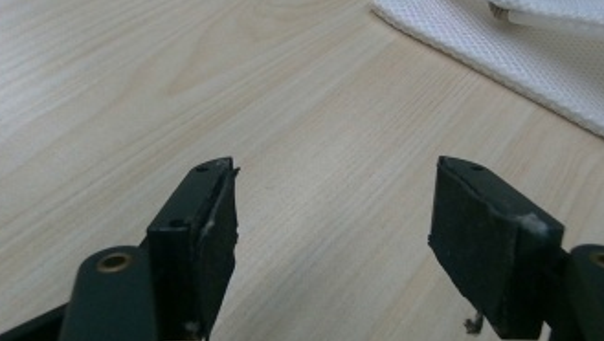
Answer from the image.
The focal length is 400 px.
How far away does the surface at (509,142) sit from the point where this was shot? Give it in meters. 0.195
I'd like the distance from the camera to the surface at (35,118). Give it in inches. 6.9
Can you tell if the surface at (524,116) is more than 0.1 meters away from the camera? yes
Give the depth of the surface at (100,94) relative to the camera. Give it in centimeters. 18.6
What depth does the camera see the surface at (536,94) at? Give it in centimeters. 21.0
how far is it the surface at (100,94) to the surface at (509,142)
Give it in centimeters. 19.9
